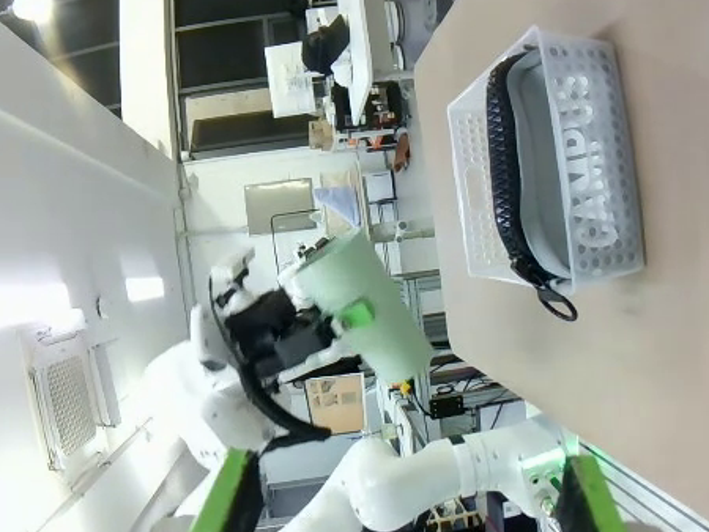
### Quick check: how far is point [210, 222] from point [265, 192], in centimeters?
62 centimeters

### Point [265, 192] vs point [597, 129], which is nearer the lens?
point [597, 129]

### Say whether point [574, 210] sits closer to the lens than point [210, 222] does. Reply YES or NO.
YES

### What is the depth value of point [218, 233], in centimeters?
552 centimeters

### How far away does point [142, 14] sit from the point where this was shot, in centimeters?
469 centimeters

